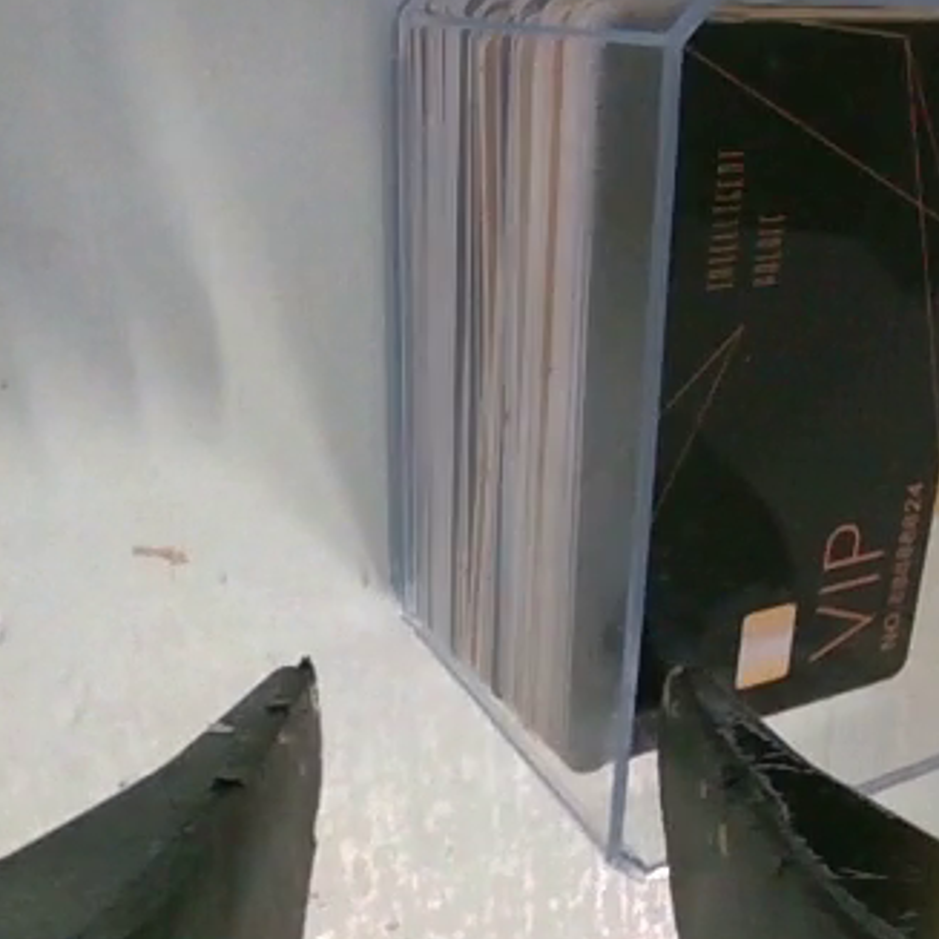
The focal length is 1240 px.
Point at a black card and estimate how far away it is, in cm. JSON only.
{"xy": [842, 113], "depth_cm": 12.8}
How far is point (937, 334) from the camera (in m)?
0.148
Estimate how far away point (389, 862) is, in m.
0.204
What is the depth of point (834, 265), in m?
0.136
